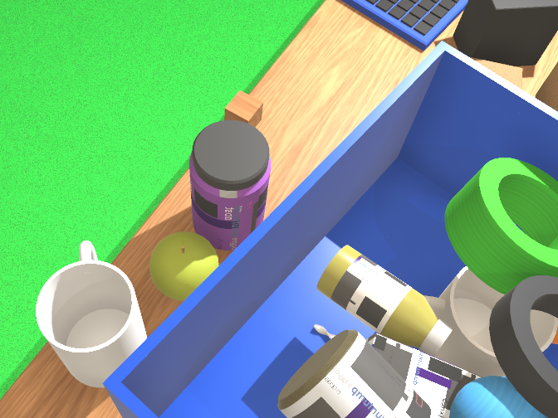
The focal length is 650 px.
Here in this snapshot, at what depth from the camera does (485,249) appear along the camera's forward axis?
1.667 feet

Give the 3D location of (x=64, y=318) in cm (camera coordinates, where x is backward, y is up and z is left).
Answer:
(-55.7, -9.5, 18.6)

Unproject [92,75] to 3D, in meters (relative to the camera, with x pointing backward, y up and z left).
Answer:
(-1.620, 0.336, 0.470)

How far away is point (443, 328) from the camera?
513 millimetres

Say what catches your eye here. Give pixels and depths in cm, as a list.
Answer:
- box [509, 29]: 73.7 cm
- mug [90, 317]: 59.2 cm
- cube [244, 109]: 69.3 cm

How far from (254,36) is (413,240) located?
1.196 meters

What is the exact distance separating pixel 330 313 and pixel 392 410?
0.701 ft

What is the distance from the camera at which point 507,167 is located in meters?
0.548

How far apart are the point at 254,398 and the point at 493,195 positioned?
10.50 inches

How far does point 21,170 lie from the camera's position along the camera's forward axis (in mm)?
1467

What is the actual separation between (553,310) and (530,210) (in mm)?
108

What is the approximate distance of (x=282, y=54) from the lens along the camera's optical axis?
777 mm

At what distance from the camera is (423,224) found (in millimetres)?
674

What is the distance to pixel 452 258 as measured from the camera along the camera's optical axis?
25.90 inches

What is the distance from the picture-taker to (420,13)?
0.806m

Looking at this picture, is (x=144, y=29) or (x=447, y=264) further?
(x=144, y=29)
